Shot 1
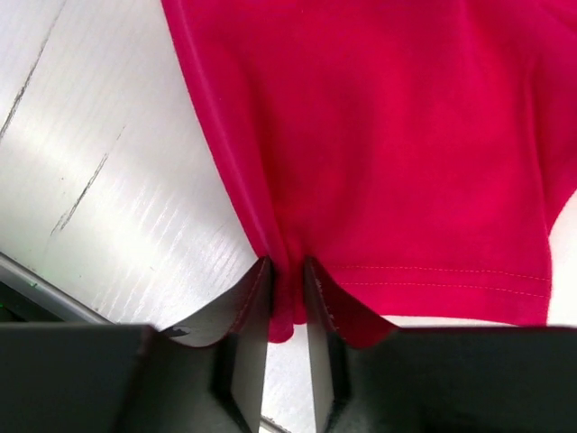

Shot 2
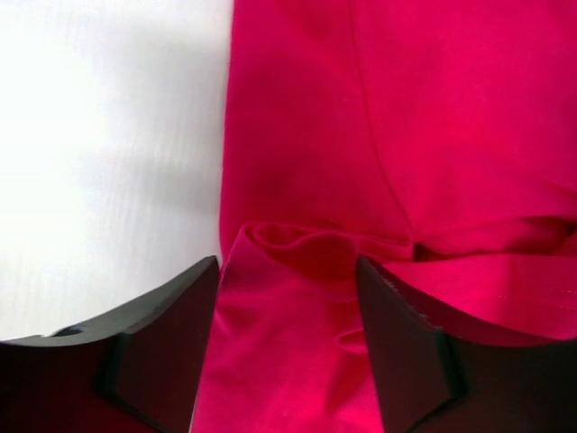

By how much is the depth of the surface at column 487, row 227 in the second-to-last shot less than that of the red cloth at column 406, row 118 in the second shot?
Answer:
2.2 cm
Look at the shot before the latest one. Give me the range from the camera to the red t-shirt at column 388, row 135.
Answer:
13.2 cm
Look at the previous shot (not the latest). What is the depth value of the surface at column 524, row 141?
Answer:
12.8 cm
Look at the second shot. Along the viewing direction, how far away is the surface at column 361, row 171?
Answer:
16.2 cm
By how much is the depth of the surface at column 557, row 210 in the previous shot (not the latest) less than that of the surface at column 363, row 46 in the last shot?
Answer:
2.5 cm
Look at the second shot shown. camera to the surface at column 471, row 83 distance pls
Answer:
15.4 cm
